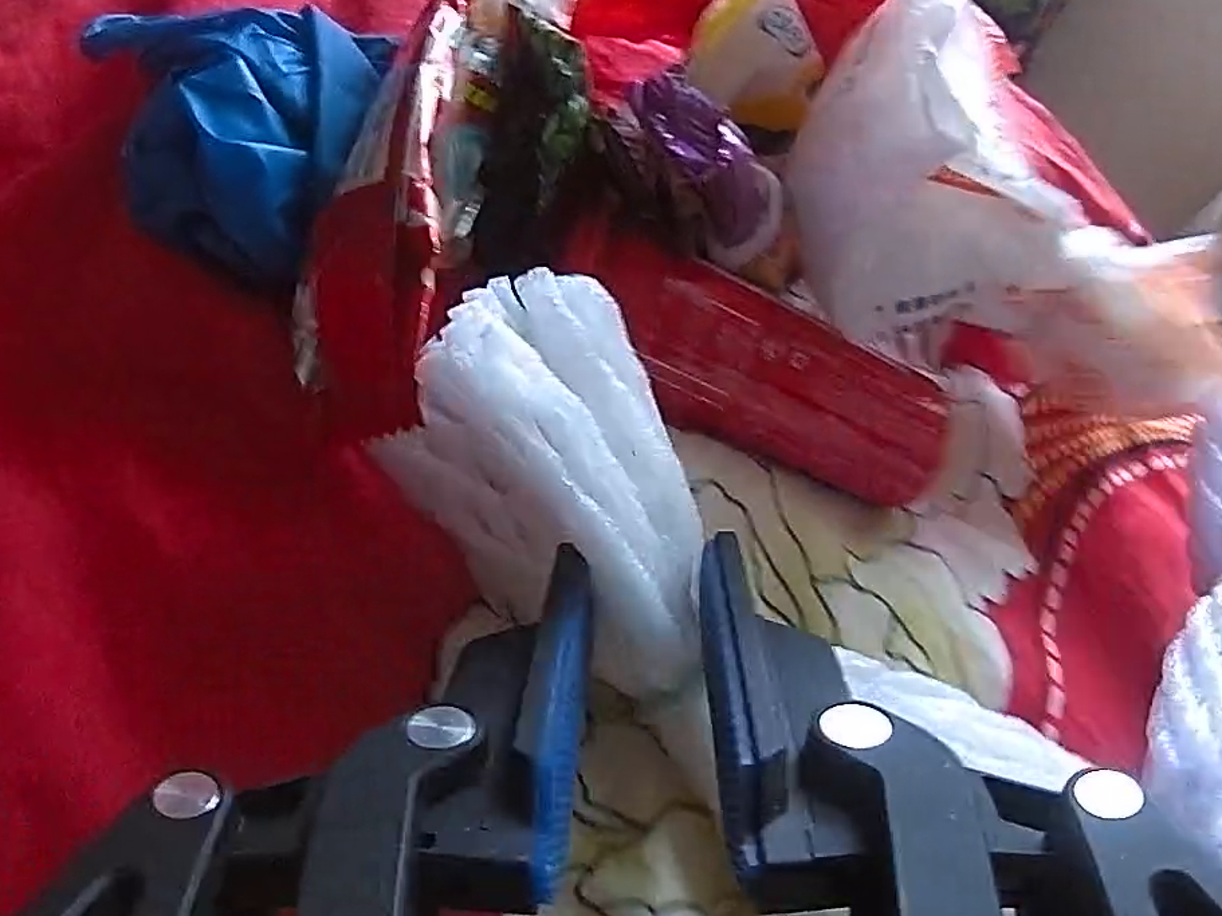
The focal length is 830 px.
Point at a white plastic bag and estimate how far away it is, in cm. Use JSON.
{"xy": [920, 152], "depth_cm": 15.0}
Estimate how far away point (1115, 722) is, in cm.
16.6
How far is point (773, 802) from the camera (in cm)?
7.1
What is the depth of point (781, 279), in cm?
16.9
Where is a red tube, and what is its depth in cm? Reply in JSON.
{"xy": [800, 381], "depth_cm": 16.3}
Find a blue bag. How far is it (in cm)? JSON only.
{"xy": [248, 141], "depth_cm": 11.7}
